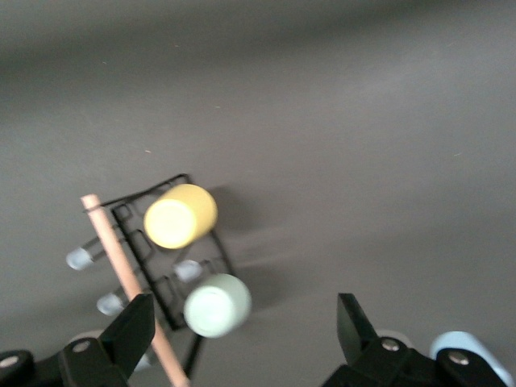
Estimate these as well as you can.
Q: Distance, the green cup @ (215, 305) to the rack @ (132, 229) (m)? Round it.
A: 0.22
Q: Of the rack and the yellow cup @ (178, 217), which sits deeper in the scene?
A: rack
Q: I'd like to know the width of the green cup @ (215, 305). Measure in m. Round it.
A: 0.07
